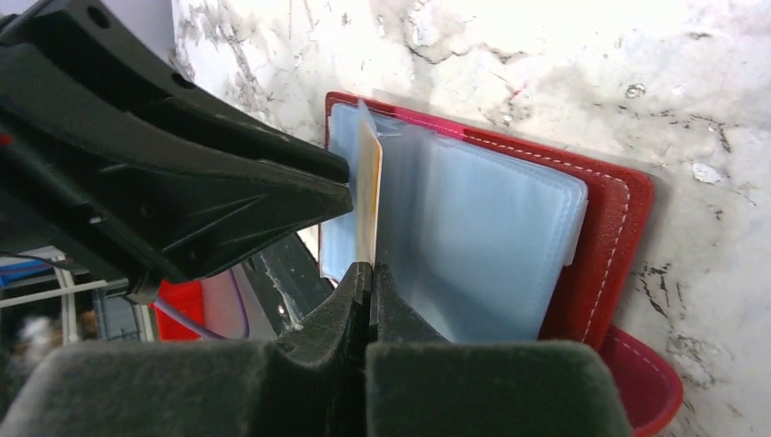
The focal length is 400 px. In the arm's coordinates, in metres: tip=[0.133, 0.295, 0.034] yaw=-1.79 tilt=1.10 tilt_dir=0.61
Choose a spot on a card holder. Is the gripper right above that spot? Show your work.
Card holder: at (480, 218)
Where the gripper would land: (410, 262)
Error right in the picture ≈ 0.036 m
Error up in the picture ≈ 0.024 m
Picture right, in the arm's axes = (cos(yaw), sin(yaw)) = (cos(-1.79), sin(-1.79)) = (-0.217, -0.976)
Picture up, in the arm's axes = (-sin(yaw), cos(yaw)) = (0.976, -0.217)
Move = error right × picture right + error up × picture up = 0.036 × (-0.217, -0.976) + 0.024 × (0.976, -0.217) = (0.016, -0.040) m
Target = tip + move = (0.133, 0.295) + (0.016, -0.040) = (0.149, 0.255) m
Distance to move = √(0.016² + (-0.040)²) = 0.043 m
Lined up (within 0.02 m)? 0.043 ≥ 0.02, so no
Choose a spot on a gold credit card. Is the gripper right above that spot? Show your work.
Gold credit card: at (370, 150)
Where the gripper would land: (410, 262)
Error right in the picture ≈ -0.016 m
Error up in the picture ≈ 0.044 m
Picture right, in the arm's axes = (cos(yaw), sin(yaw)) = (cos(-1.79), sin(-1.79)) = (-0.217, -0.976)
Picture up, in the arm's axes = (-sin(yaw), cos(yaw)) = (0.976, -0.217)
Move = error right × picture right + error up × picture up = -0.016 × (-0.217, -0.976) + 0.044 × (0.976, -0.217) = (0.046, 0.006) m
Target = tip + move = (0.133, 0.295) + (0.046, 0.006) = (0.179, 0.301) m
Distance to move = √(0.046² + 0.006²) = 0.046 m
Lined up (within 0.02 m)? 0.046 ≥ 0.02, so no
